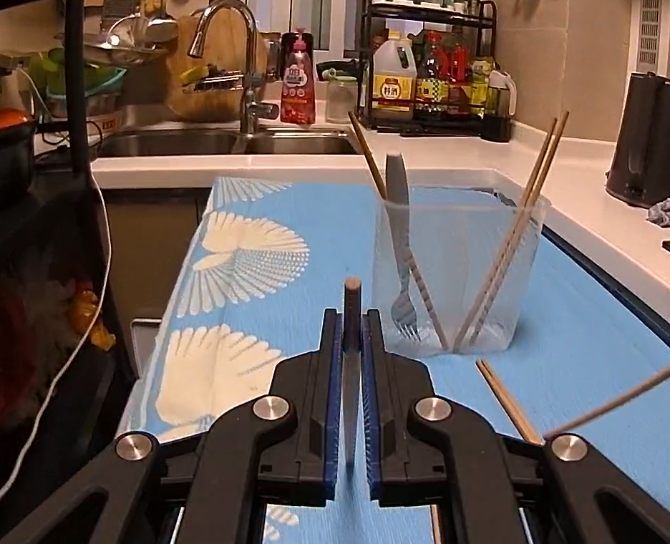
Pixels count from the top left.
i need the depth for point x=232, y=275 51.6 cm from the camera.
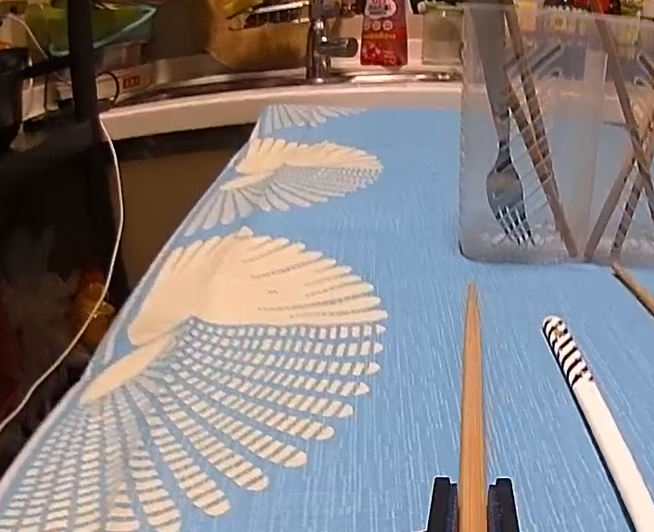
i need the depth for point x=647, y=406 19.5 cm from the camera.
